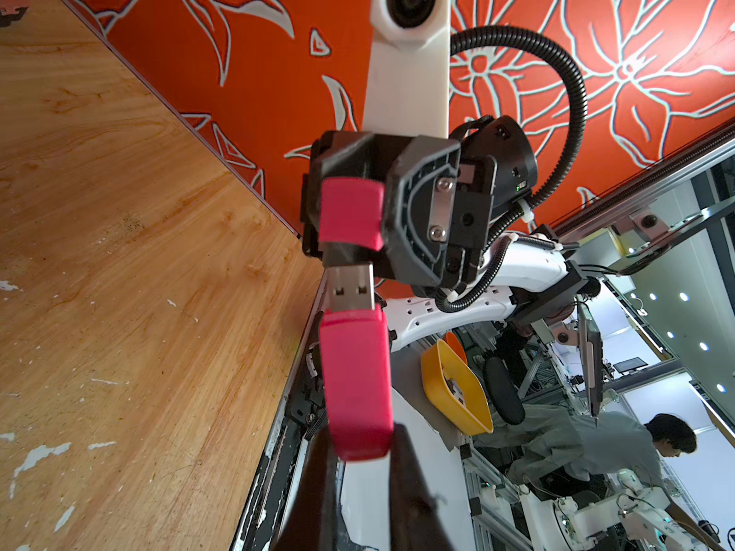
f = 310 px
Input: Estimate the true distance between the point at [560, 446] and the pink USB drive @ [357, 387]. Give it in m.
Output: 2.675
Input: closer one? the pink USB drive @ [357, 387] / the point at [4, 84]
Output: pink USB drive @ [357, 387]
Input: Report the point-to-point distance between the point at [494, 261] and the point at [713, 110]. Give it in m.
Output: 0.589
